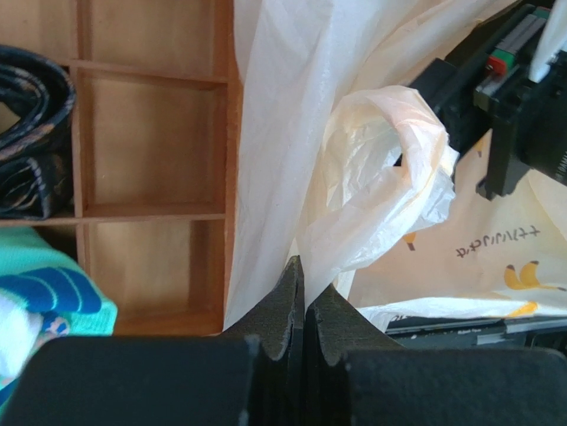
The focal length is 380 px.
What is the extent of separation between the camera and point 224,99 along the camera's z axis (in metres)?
0.266

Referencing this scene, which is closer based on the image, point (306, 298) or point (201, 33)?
point (306, 298)

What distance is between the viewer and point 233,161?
0.824 feet

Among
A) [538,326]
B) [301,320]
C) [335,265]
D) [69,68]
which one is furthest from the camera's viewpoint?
[538,326]

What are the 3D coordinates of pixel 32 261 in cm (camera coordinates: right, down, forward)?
(-13.3, 2.6, 21.1)

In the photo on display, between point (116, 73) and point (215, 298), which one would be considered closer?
point (116, 73)

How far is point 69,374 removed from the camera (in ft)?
0.109

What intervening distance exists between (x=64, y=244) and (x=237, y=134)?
13.2 cm

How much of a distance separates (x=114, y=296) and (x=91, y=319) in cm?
7.3

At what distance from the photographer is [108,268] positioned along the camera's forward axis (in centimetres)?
27.5

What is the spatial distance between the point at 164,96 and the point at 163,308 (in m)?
0.155

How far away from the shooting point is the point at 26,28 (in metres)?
0.234

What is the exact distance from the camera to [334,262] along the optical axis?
0.114 m

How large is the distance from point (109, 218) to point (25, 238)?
0.149 feet

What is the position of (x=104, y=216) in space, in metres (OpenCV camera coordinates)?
(-0.104, 0.002, 0.229)

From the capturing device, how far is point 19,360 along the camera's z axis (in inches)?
7.02

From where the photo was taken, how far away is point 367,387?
33 mm
